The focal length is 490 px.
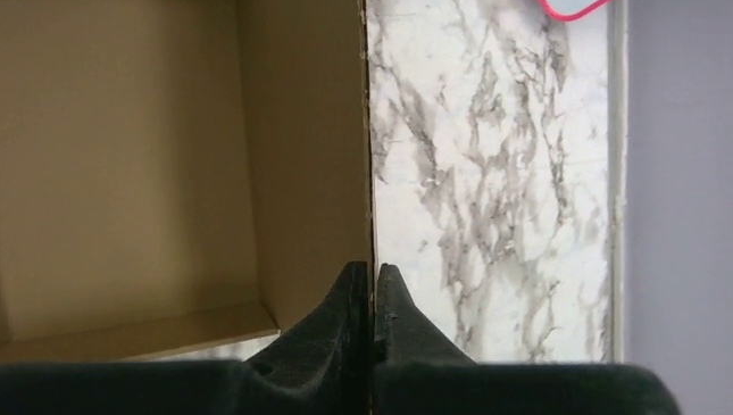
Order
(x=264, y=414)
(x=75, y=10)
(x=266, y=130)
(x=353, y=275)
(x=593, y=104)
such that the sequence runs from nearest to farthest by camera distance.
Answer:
1. (x=264, y=414)
2. (x=353, y=275)
3. (x=266, y=130)
4. (x=75, y=10)
5. (x=593, y=104)

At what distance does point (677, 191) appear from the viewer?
0.52 metres

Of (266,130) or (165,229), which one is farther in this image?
(165,229)

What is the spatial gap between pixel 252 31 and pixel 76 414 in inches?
12.27

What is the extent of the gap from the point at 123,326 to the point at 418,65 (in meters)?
0.31

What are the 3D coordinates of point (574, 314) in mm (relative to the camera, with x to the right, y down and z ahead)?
(238, 122, 551)

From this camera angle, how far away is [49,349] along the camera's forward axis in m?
0.33

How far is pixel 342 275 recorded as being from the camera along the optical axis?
0.12m

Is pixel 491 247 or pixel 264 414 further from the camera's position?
pixel 491 247

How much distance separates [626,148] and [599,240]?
0.368 ft

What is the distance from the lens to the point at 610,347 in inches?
22.96

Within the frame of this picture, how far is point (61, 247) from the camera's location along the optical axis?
0.34 metres

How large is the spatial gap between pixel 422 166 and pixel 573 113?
7.63 inches

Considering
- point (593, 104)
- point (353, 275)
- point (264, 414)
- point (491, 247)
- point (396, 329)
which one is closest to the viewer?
point (264, 414)

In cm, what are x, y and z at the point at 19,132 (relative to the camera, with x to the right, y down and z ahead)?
(-22.1, -4.8, 32.3)

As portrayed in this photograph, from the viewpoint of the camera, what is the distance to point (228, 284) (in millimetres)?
379

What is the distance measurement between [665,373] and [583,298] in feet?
0.44

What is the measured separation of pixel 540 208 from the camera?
513 millimetres

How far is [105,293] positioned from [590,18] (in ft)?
1.72

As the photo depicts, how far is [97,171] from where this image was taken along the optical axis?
341mm

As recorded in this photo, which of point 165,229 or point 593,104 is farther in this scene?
point 593,104

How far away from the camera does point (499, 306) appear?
506mm

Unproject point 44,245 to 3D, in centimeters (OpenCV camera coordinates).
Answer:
(-21.2, 2.5, 33.5)
